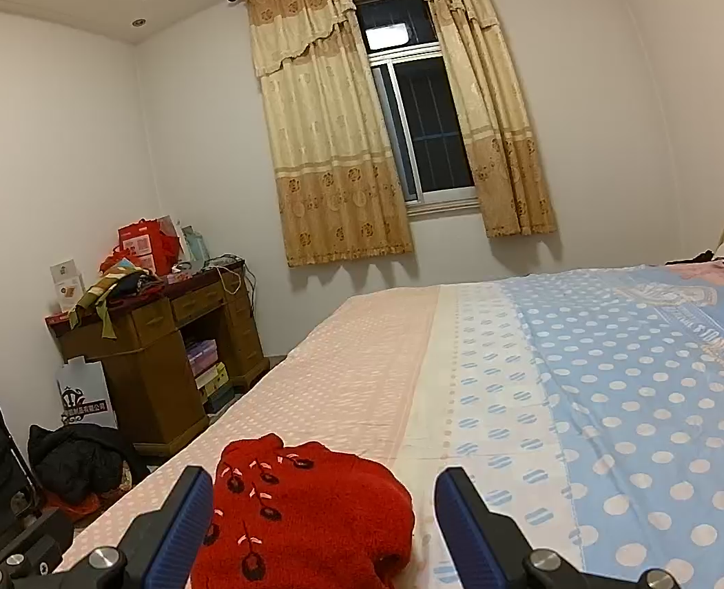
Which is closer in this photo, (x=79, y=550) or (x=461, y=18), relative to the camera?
(x=79, y=550)

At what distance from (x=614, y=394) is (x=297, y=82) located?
8.197 feet

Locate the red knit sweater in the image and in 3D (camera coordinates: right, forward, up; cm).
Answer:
(301,531), at (-5.4, 34.5, -21.8)

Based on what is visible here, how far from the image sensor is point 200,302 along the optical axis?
2.22 metres

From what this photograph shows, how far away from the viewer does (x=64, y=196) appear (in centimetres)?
193.5

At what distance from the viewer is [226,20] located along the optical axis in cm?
246.7

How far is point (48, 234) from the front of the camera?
5.915ft

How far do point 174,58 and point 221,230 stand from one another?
1428 mm

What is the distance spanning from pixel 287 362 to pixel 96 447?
1.14m

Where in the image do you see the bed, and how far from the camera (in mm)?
(663, 476), 373 mm

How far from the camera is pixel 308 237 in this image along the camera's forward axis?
8.563 feet

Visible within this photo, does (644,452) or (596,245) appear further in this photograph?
(596,245)

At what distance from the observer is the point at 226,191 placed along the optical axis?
2724 millimetres

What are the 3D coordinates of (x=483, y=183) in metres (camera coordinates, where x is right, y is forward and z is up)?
(0.700, 2.309, 0.647)

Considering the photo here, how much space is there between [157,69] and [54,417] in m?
2.55

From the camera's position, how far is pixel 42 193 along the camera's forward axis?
1778 millimetres

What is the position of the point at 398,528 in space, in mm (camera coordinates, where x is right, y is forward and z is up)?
(36, 332, -204)

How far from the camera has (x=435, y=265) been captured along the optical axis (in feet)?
8.40

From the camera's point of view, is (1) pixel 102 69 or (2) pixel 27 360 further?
(1) pixel 102 69
